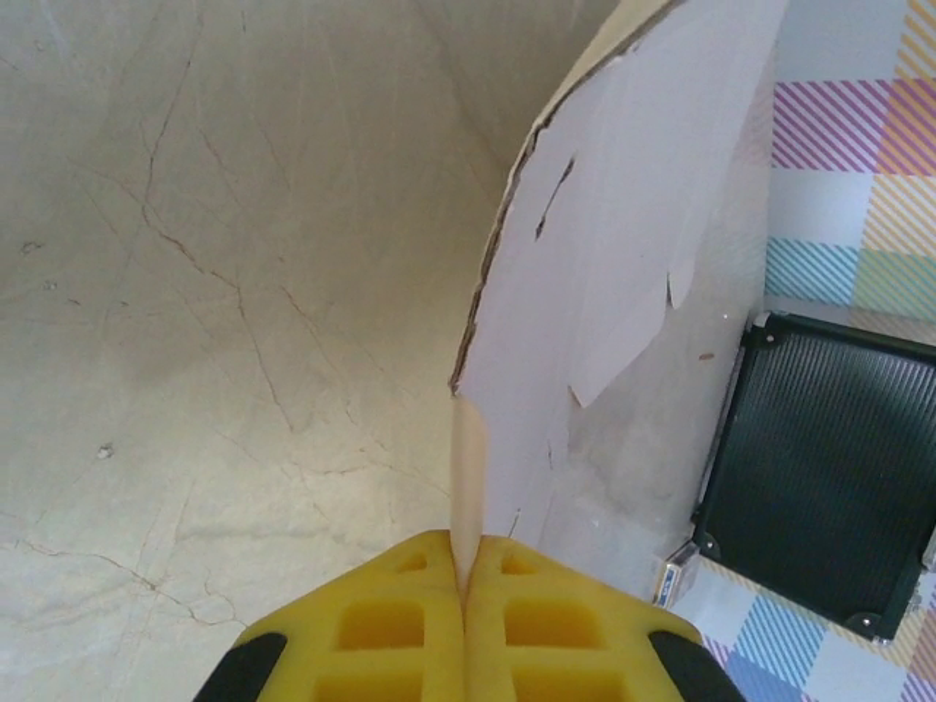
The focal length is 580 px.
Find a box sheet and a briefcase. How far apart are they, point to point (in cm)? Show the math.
Box sheet: pixel (629, 220), depth ≈ 34.9 cm
Briefcase: pixel (834, 468), depth ≈ 56.9 cm
Difference in the image plane ≈ 33.5 cm
Depth difference = 56.9 - 34.9 = 22.0 cm
Total distance = √(difference in the image plane² + depth difference²) = √(33.5² + 22.0²) = 40.1 cm
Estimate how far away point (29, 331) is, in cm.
14.3
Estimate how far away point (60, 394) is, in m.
0.15
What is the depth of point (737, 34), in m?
0.40
